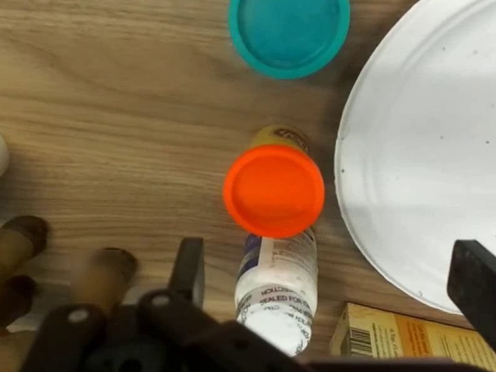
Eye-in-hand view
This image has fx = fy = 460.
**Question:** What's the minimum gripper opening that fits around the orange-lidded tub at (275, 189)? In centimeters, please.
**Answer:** about 5.1 cm

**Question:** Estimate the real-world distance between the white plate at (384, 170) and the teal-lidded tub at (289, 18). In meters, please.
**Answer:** about 0.114 m

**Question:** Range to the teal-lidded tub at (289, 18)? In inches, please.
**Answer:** about 7.7 in

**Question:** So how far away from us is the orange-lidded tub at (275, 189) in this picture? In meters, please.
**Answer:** about 0.233 m

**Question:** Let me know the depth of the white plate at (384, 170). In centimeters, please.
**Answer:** about 26.9 cm

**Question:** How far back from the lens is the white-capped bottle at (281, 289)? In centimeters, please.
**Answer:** about 23.3 cm

